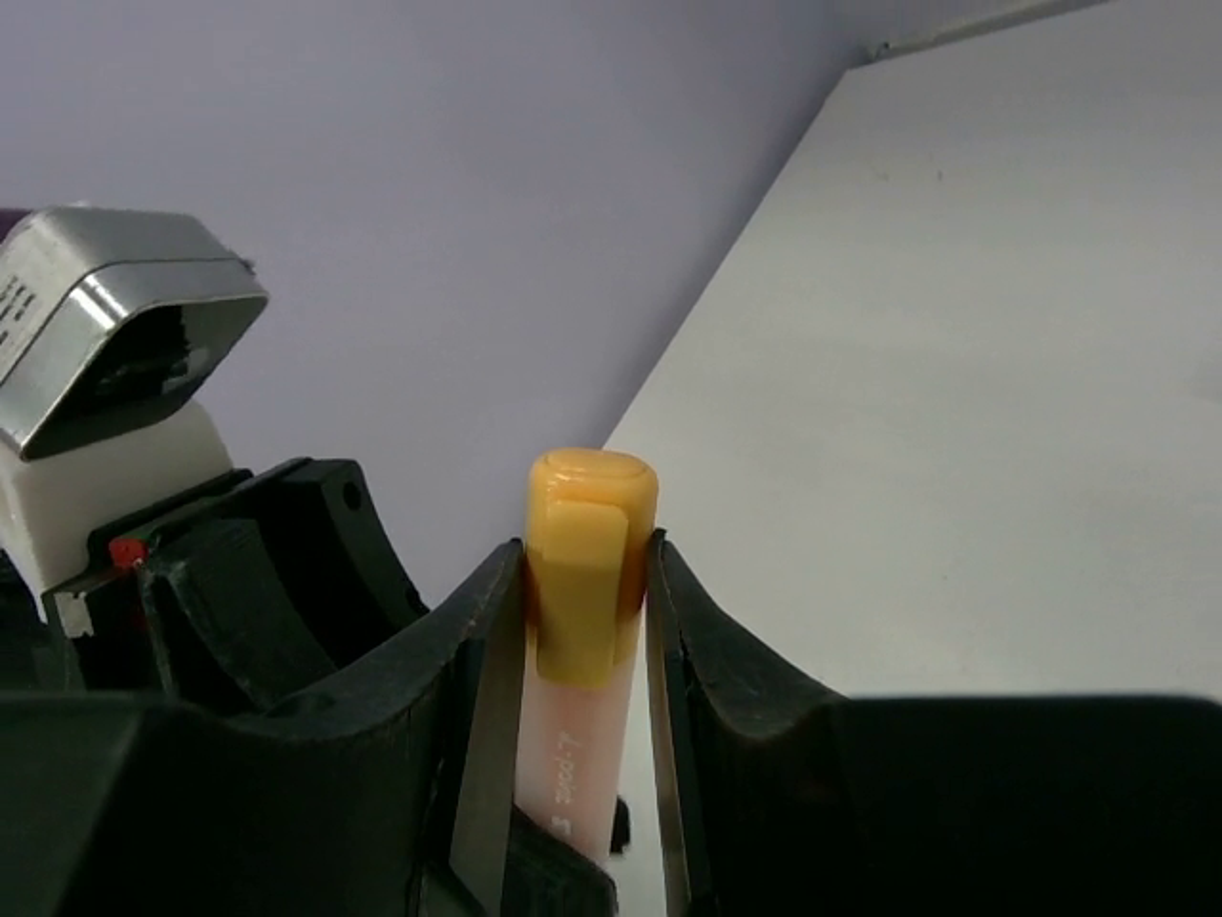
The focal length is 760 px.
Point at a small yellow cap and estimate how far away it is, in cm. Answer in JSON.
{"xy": [592, 505], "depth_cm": 13.2}
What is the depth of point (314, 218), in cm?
52.0
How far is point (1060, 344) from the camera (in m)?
0.365
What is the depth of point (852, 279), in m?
0.502
